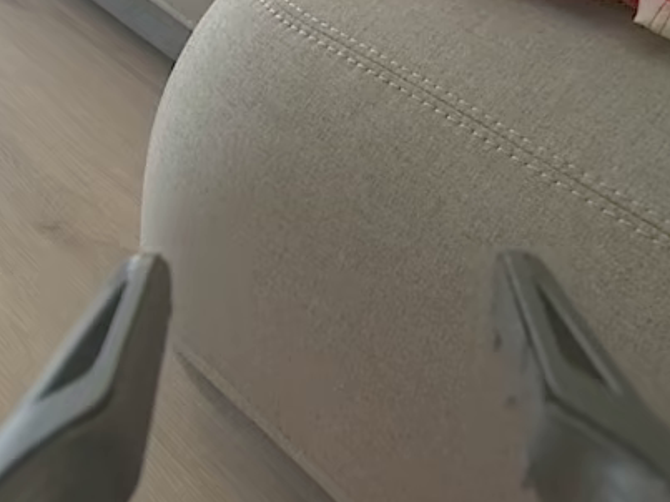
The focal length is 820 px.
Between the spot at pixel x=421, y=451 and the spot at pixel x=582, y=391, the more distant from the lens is the spot at pixel x=421, y=451.
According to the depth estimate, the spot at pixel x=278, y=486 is 0.574 m from the camera.
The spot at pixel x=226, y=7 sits 0.419 m from the camera.
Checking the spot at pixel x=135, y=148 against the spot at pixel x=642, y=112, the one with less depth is the spot at pixel x=642, y=112.
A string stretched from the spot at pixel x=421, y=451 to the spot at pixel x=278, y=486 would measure 0.217 m.
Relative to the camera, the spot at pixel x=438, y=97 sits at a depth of 0.344 m.
